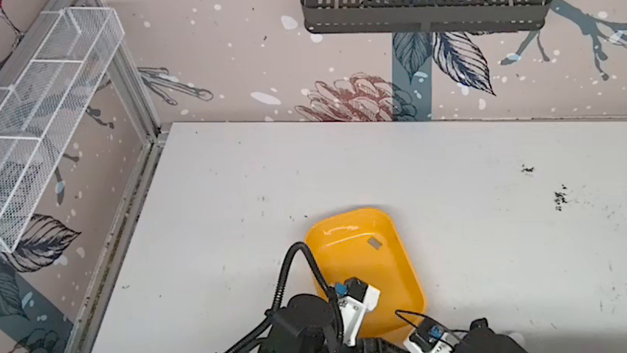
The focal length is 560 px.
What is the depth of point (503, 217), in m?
1.085
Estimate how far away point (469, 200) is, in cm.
110.7
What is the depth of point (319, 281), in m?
0.769
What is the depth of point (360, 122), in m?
1.265
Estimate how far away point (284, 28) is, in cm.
109.9
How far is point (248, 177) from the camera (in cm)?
115.0
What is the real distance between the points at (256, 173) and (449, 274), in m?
0.453
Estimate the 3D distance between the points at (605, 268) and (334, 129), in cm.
63.2
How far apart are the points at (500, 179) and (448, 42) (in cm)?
29.6
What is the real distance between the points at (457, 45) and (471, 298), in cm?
50.6
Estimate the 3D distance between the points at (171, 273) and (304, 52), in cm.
50.1
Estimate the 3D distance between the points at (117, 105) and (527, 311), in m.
0.917
